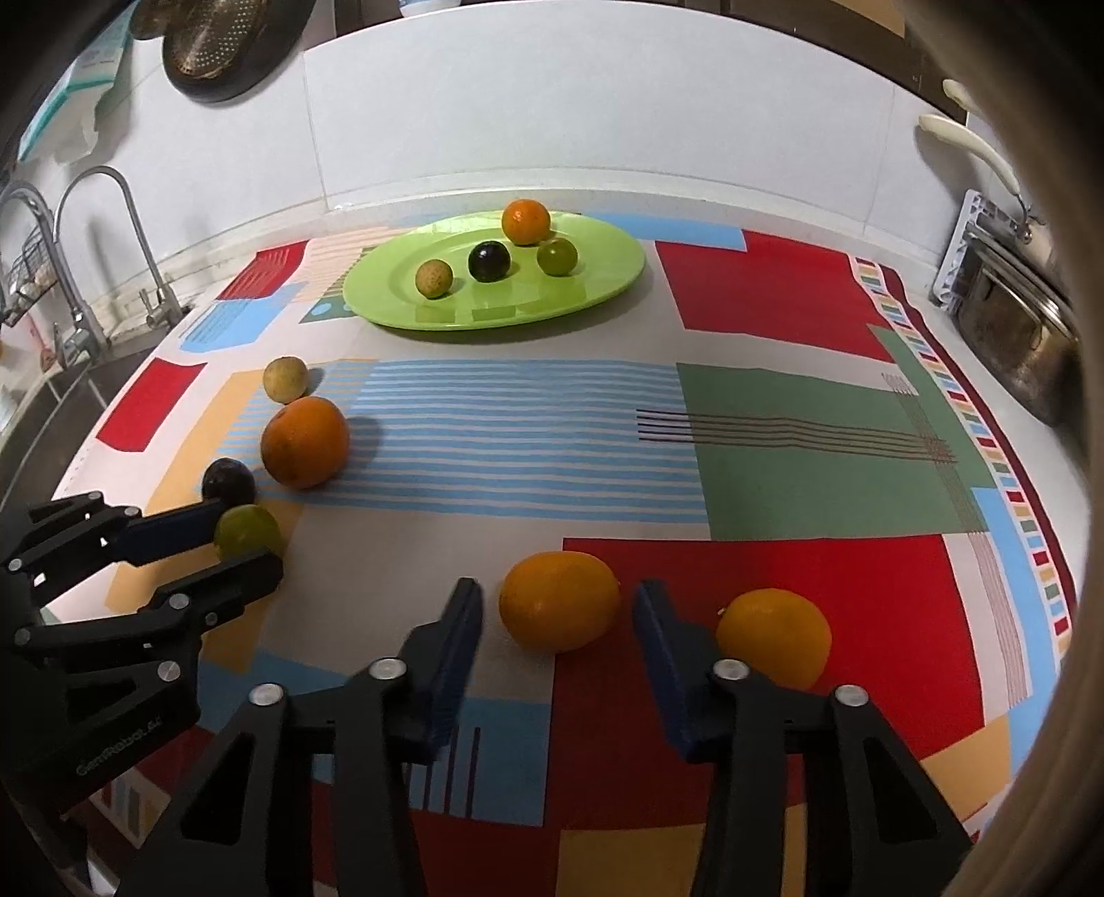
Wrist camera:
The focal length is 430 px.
> Rebuilding this photo as paper cutout layers, should the dark round fruit located at (488, 263) be placed behind the orange located at (557, 599)?
Yes
> Suppose a cable pulls the dark round fruit located at (488, 263) and the orange located at (557, 599) toward the lens at the same speed. Does the dark round fruit located at (488, 263) arrive first?
No
> Pushed sideways the long way to the frame's border, which border does the lime-green plate located at (381, 294) hit, left or right?
Right
> If I push the lime-green plate located at (381, 294) from its left side, will it move toward the centre or away from the centre of the photo?
Toward the centre
